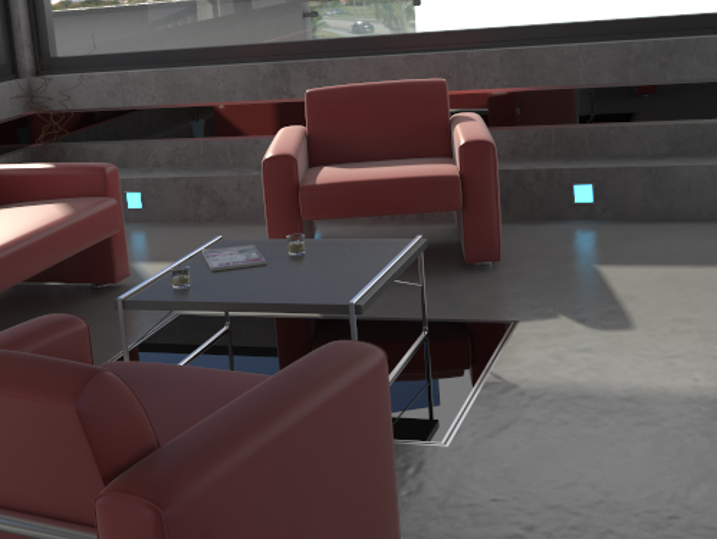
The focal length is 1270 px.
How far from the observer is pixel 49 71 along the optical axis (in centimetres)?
879

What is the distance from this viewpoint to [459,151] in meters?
6.42

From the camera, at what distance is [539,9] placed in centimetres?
783

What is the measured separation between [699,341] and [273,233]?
2.23m

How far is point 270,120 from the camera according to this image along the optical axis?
8.30 metres

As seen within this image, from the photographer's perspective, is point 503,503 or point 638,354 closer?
point 503,503

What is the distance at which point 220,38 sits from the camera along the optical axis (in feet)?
27.7

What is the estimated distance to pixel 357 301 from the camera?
458 cm

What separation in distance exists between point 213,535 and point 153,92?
6.23m

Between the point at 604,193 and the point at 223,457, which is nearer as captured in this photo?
the point at 223,457

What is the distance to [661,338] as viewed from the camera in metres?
5.33

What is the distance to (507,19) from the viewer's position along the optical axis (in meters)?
7.90

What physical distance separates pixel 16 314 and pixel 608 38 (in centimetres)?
383

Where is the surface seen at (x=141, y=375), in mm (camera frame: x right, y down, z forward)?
(-623, 307, 3637)

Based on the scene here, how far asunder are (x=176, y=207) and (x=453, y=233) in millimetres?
1928

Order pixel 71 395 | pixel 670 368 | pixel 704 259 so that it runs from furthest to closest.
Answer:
pixel 704 259 > pixel 670 368 > pixel 71 395

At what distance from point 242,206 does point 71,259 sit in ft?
5.48

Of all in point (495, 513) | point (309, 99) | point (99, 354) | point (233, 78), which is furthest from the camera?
point (233, 78)

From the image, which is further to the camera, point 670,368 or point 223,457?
point 670,368

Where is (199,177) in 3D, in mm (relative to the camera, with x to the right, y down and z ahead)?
(-1023, -590, 8126)

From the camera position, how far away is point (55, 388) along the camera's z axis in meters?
2.53

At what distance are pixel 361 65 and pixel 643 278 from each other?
2.60 metres

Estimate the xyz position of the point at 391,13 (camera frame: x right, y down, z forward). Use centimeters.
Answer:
(21, -162, 809)
